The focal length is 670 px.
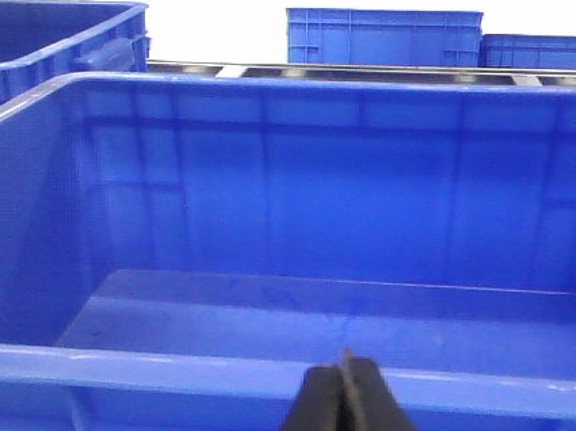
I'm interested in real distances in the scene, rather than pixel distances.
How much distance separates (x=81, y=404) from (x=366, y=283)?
346 millimetres

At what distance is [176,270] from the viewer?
21.45 inches

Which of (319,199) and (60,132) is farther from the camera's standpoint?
(319,199)

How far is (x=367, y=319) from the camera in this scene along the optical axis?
484 millimetres

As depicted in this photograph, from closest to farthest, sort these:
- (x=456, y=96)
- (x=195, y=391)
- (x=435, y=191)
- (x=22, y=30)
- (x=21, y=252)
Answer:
(x=195, y=391)
(x=21, y=252)
(x=456, y=96)
(x=435, y=191)
(x=22, y=30)

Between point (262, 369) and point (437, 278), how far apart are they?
1.135ft

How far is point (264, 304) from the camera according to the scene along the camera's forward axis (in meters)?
0.50

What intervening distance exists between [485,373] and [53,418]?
301mm

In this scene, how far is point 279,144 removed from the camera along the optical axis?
1.593 feet

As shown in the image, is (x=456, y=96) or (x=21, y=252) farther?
(x=456, y=96)

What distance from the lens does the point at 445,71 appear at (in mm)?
1141

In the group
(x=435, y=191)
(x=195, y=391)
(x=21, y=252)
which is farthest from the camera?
(x=435, y=191)

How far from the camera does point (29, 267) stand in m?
0.43

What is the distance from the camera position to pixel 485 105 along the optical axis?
1.485ft

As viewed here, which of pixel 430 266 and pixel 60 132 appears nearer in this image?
pixel 60 132

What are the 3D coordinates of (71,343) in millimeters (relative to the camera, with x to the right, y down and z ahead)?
(-147, 87, 465)

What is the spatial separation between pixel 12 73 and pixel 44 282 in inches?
6.76

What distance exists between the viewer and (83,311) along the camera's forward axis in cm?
49.9

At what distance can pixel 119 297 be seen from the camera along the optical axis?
515 millimetres

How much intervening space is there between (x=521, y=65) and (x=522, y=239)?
55.29 inches

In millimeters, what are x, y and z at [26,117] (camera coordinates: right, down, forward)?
(-160, -60, 426)

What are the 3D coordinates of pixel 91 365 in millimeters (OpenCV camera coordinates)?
(-56, 43, 195)

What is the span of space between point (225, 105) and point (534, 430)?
34.7cm
